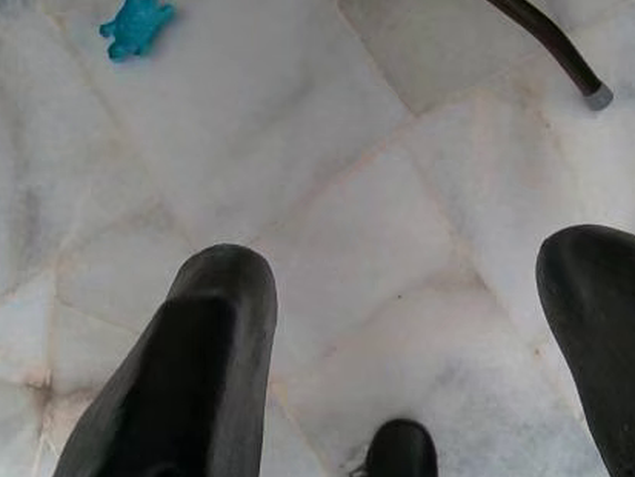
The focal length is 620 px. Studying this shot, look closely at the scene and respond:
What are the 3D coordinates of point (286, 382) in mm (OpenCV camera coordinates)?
(-33, 154, 667)

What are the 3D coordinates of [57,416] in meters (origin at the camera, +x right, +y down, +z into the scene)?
(-0.288, 0.198, 0.696)

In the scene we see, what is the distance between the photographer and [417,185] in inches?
27.17

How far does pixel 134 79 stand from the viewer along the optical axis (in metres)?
0.757

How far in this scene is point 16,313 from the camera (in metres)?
0.723

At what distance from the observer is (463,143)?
69.4cm

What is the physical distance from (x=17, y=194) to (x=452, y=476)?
0.586 metres

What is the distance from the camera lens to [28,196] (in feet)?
2.449

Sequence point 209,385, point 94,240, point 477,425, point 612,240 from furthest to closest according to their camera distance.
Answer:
point 94,240
point 477,425
point 612,240
point 209,385

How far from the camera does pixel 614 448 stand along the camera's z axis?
78mm

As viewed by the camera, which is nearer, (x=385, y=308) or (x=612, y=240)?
(x=612, y=240)

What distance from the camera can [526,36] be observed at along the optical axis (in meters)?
0.711

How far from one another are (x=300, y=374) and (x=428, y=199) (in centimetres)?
23.6

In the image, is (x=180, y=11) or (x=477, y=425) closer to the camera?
(x=477, y=425)

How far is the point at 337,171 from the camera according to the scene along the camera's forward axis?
0.704 metres

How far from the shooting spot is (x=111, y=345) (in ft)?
2.303

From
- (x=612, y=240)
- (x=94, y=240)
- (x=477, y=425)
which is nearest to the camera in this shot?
(x=612, y=240)

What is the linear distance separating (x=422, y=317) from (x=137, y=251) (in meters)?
0.328

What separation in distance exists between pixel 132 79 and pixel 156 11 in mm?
86

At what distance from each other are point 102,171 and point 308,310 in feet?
0.966

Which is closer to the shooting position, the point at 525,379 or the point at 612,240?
the point at 612,240

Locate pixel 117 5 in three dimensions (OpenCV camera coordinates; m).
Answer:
(-0.245, -0.286, 0.779)

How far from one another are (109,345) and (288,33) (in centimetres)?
41.5
